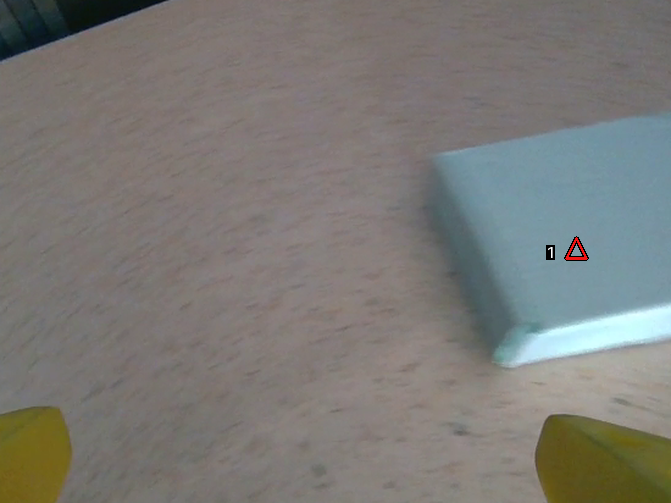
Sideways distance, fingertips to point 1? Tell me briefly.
The side-to-side move that centers the gripper on point 1 is 11.8 centimetres right.
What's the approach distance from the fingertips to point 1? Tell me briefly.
The along-axis distance from the fingertips to point 1 works out to 11.8 centimetres.
